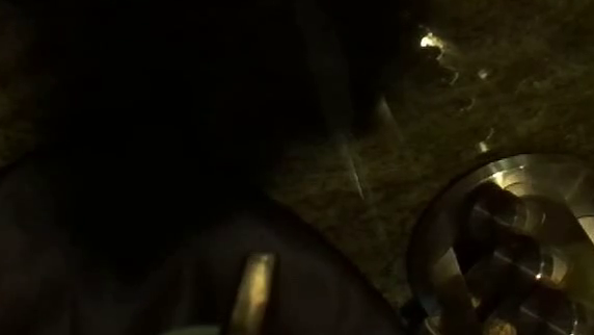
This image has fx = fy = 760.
Along the camera's viewing axis, pixel (8, 147) is 57.3 centimeters out.
The scene depth at pixel (165, 285) is 62.1 centimeters.
Pixel (587, 243) has a depth from the camera of 55.1 centimeters.
Relative to the camera, pixel (544, 107) sits at a depth of 59.7 centimeters.
The scene depth at pixel (475, 199) is 61.0 centimeters.
Measured in 3D, the distance from pixel (475, 199) to pixel (544, 107) is 9.1 centimeters.
The camera is separated from pixel (280, 239) by 62.0 centimeters.
